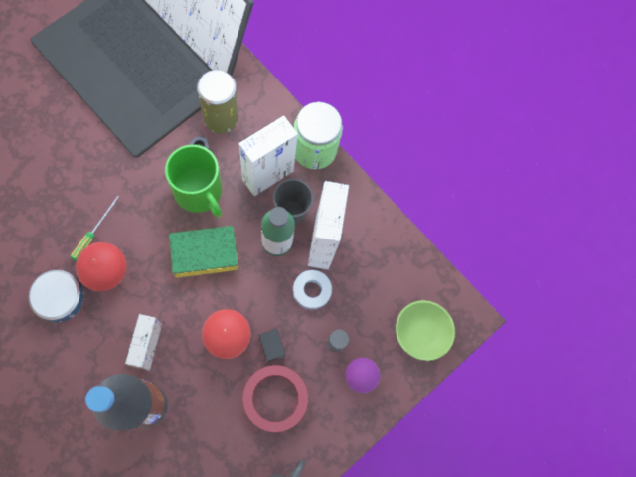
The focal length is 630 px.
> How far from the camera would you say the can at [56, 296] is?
Approximately 1.030 meters.
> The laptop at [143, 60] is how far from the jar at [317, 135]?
My estimate is 0.395 meters.
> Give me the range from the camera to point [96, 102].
Looks like 1.160 meters.
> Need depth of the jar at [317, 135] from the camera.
Roughly 1.065 meters from the viewpoint.
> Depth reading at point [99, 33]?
About 1.202 meters from the camera.
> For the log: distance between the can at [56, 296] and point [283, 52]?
Close to 1.410 meters.
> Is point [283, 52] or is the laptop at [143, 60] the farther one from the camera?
Point [283, 52] is deeper.
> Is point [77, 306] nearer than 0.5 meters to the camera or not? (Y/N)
N
